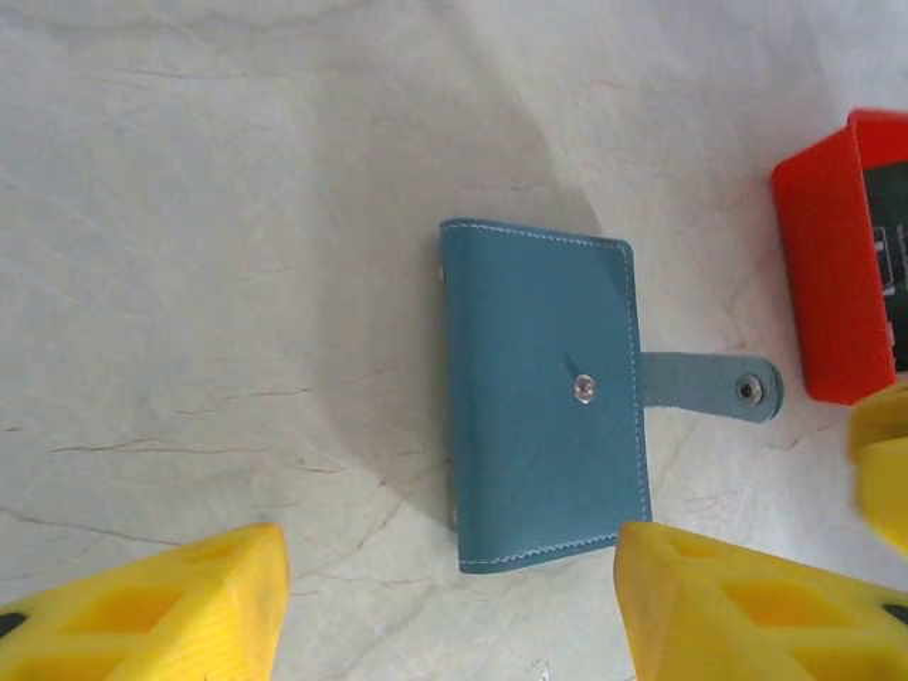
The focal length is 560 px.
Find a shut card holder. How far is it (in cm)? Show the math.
Pixel: (546, 392)
Edge pixels: (449, 396), (784, 383)
Span in pixels = sqrt((784 - 449)^2 + (396 - 383)^2) = 335 px
Actual span: about 10.2 cm
Depth = focal length * actual span / span in pixels = 560 * 10.2 / 335 = 17.1 cm
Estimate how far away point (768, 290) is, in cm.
25.4
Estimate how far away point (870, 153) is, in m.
0.236
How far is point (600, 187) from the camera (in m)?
0.214
